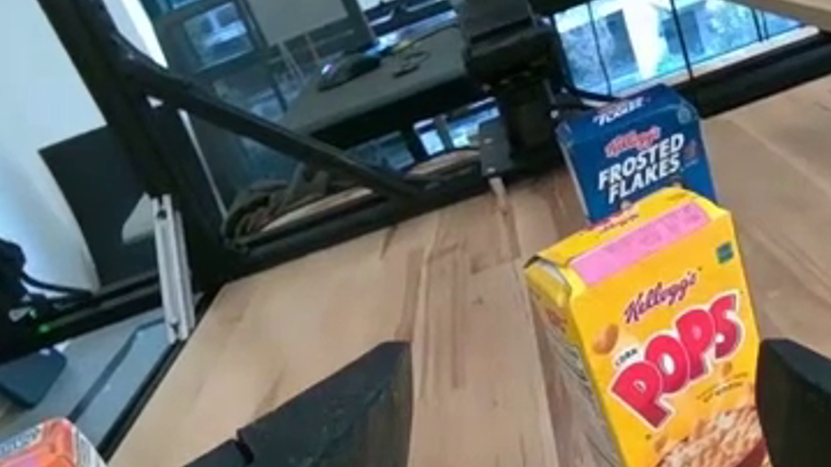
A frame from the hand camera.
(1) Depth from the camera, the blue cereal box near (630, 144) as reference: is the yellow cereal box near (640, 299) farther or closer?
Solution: closer
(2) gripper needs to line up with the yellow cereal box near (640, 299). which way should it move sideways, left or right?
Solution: right
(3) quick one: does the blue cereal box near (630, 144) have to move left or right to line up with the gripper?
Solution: left
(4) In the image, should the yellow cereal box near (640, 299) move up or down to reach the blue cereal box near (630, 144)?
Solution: up
